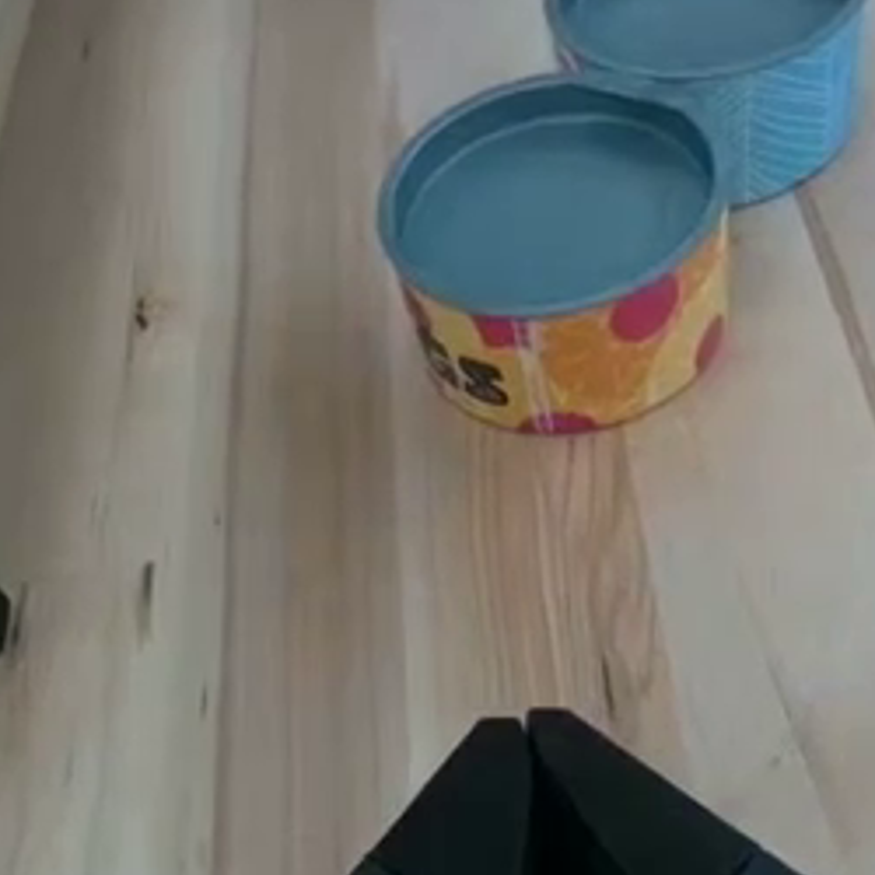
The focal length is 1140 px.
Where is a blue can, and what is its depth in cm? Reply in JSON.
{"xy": [701, 8], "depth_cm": 23.5}
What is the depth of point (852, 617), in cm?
18.4
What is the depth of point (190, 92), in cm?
30.8
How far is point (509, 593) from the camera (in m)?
0.201
